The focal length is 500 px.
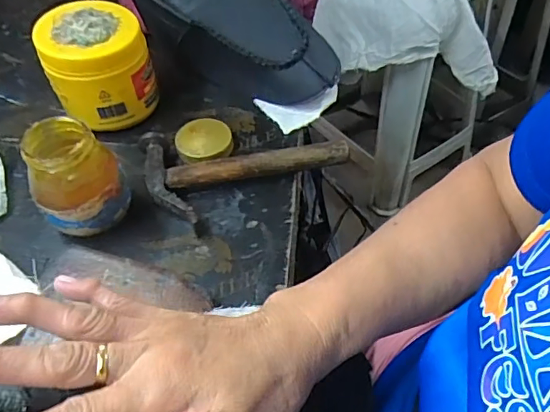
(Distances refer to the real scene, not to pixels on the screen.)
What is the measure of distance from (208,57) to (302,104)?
113 mm

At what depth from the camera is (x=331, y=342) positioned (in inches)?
10.54

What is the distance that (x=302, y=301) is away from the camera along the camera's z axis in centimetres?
28.3

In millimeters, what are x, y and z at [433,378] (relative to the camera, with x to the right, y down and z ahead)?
(94, 103, 287)

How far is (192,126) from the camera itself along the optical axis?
0.502m

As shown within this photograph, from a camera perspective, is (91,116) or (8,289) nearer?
(8,289)

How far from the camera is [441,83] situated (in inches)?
52.84

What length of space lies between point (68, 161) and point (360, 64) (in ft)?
2.564

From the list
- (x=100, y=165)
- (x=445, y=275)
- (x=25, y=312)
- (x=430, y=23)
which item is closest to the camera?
(x=25, y=312)

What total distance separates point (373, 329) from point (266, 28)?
33.8cm

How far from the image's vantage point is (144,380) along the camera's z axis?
22.7 cm

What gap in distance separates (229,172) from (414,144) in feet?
2.803

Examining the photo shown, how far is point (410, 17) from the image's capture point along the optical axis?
3.227 ft

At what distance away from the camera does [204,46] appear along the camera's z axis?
1.725ft

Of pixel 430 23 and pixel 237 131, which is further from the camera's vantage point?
pixel 430 23

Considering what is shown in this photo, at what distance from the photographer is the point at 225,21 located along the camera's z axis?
0.511 metres

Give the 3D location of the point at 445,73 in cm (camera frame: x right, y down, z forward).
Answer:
(45.1, -34.5, 131.7)

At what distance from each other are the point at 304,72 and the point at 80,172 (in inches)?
9.08

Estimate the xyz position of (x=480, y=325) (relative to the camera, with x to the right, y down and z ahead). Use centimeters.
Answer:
(10.4, 6.0, 24.5)

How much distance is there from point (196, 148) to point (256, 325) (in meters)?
0.253

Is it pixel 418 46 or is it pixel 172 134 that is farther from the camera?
pixel 418 46

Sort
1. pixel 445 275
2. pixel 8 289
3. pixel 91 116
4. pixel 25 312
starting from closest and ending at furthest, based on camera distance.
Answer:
pixel 25 312 → pixel 445 275 → pixel 8 289 → pixel 91 116

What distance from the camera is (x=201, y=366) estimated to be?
0.233 metres
